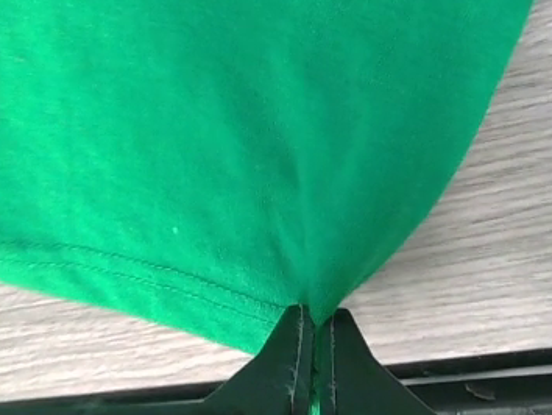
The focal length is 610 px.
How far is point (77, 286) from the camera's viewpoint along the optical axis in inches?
7.27

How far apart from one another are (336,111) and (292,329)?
0.161 ft

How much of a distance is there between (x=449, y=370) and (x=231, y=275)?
0.069 meters

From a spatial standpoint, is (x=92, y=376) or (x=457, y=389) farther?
(x=92, y=376)

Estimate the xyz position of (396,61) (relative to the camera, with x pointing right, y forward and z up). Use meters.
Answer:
(0.025, 0.128, 0.030)

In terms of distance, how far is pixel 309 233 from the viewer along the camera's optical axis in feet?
0.506

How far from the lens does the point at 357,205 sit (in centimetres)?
14.6

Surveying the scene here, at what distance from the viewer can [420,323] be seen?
16.1 centimetres

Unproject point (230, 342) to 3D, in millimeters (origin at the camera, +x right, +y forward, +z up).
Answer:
(-13, 179, -40)

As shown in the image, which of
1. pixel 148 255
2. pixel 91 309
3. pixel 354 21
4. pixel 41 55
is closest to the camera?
pixel 354 21

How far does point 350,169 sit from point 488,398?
82 mm

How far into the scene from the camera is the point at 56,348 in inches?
8.22

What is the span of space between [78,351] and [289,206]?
10.0 cm

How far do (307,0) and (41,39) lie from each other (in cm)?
6.5

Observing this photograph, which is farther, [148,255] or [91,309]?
[91,309]

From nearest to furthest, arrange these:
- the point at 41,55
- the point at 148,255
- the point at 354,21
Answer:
the point at 354,21 < the point at 41,55 < the point at 148,255

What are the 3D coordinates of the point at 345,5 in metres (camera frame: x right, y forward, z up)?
(0.014, 0.126, 0.041)

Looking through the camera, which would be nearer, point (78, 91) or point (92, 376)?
point (78, 91)

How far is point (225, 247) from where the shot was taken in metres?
0.164

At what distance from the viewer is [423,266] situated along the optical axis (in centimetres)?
15.3

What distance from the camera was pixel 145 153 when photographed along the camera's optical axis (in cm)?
15.7

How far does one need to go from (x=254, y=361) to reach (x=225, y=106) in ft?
0.207

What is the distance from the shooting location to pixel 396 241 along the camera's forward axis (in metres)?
0.150
